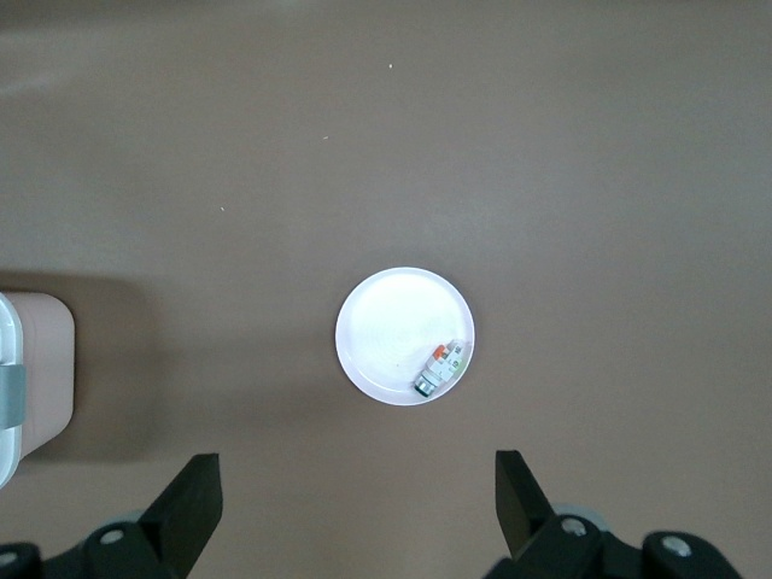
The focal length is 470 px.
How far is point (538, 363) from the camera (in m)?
0.641
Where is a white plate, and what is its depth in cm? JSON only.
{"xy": [403, 313], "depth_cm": 63.1}
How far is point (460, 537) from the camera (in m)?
0.651
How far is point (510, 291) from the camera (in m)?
0.636
